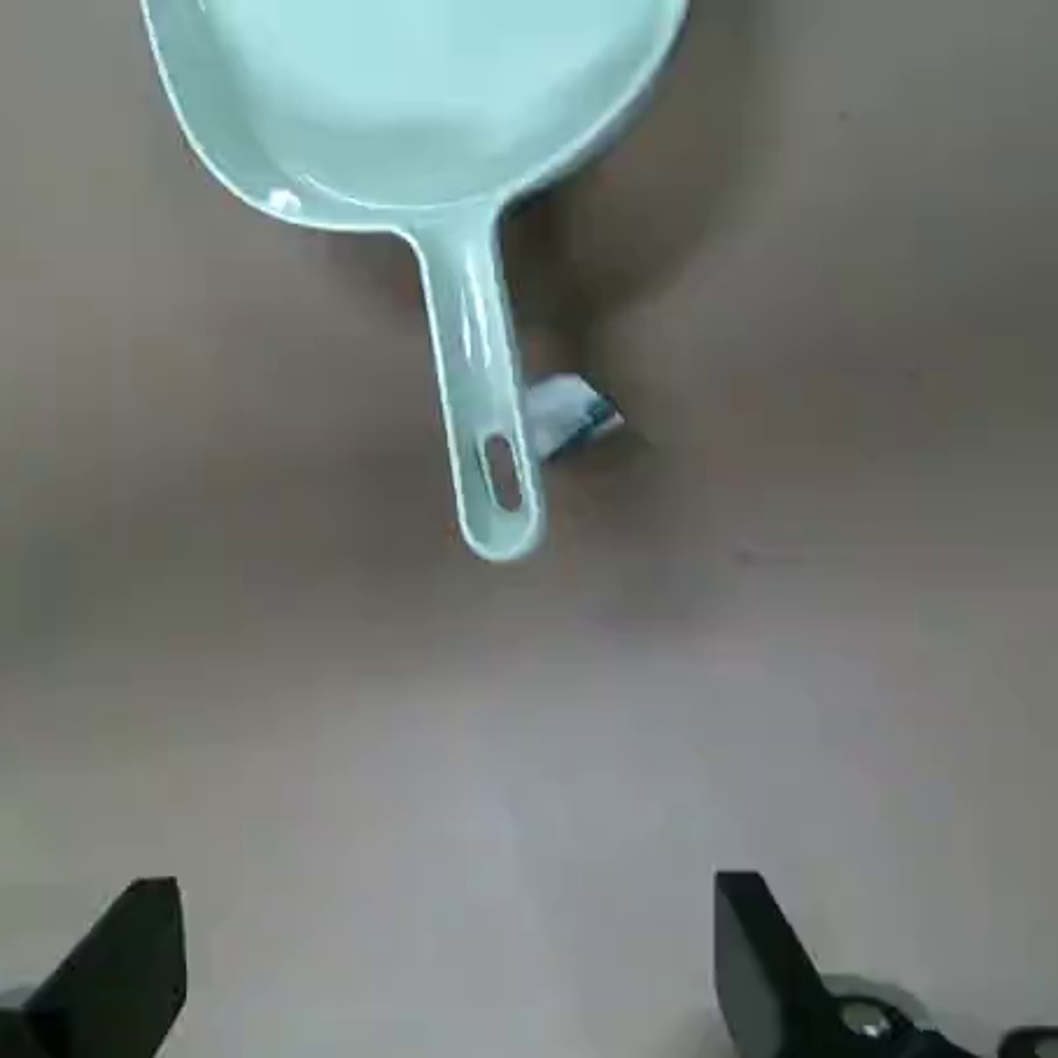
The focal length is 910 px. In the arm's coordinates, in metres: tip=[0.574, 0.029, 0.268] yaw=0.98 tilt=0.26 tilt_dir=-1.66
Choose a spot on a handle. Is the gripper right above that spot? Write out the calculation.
Handle: pixel (499, 511)
Spot straight below the gripper: (623, 549)
Gap right in the picture ≈ -0.037 m
Gap up in the picture ≈ 0.030 m
Picture right, in the arm's axes = (cos(yaw), sin(yaw)) = (cos(0.98), sin(0.98)) = (0.557, 0.830)
Picture up, in the arm's axes = (-sin(yaw), cos(yaw)) = (-0.830, 0.557)
Move = gap right × picture right + gap up × picture up = -0.037 × (0.557, 0.830) + 0.030 × (-0.830, 0.557) = (-0.046, -0.014) m
New position = tip + move = (0.574, 0.029) + (-0.046, -0.014) = (0.528, 0.015) m
Length of the move = √((-0.046)² + (-0.014)²) = 0.048 m
Lined up (within 0.02 m)? 0.048 ≥ 0.02, so no
